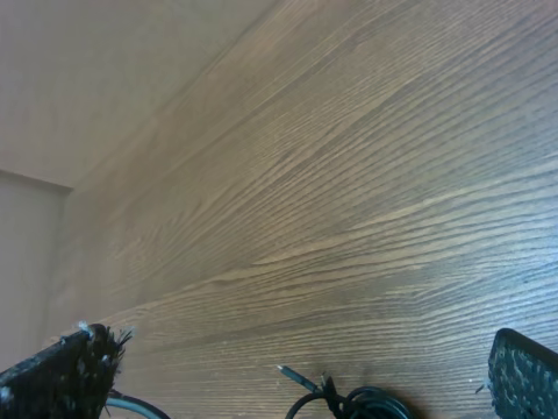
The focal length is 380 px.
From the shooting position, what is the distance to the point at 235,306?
18.16 inches

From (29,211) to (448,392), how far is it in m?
1.080

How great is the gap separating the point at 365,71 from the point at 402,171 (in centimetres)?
12.9

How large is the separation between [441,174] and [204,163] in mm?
380

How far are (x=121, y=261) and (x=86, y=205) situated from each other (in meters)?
0.293

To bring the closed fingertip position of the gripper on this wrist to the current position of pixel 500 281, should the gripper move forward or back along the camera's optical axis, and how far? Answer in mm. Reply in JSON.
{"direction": "forward", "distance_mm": 164}

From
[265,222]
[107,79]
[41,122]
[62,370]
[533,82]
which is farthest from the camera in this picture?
[41,122]

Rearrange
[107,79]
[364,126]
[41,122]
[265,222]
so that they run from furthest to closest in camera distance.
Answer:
1. [41,122]
2. [107,79]
3. [265,222]
4. [364,126]

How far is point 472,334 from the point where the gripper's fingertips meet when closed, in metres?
0.224

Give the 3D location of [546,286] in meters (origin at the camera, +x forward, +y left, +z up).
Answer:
(0.237, -0.179, -0.052)

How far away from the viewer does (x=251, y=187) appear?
0.490m

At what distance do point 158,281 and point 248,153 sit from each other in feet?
0.839

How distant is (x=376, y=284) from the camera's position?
13.03 inches

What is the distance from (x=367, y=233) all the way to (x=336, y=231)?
37mm

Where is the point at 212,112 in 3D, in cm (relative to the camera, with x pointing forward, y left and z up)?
(61.0, 10.5, 15.5)

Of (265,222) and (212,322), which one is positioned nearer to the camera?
(265,222)

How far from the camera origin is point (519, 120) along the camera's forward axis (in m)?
0.273

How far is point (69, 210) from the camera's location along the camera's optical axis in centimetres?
102.7

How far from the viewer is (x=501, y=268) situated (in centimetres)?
26.0

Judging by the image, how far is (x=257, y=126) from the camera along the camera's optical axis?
513 mm

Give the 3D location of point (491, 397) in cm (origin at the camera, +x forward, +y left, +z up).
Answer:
(24.7, -14.5, -12.9)

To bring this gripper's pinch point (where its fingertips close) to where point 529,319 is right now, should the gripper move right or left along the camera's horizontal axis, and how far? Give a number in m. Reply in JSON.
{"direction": "right", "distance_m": 0.161}

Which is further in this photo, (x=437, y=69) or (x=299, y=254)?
(x=299, y=254)

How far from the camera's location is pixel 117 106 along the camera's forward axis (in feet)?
2.476

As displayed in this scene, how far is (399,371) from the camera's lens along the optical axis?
0.977ft

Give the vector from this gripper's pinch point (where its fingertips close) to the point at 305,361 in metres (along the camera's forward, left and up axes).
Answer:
(0.273, -0.019, -0.113)

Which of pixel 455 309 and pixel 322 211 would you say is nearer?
pixel 455 309
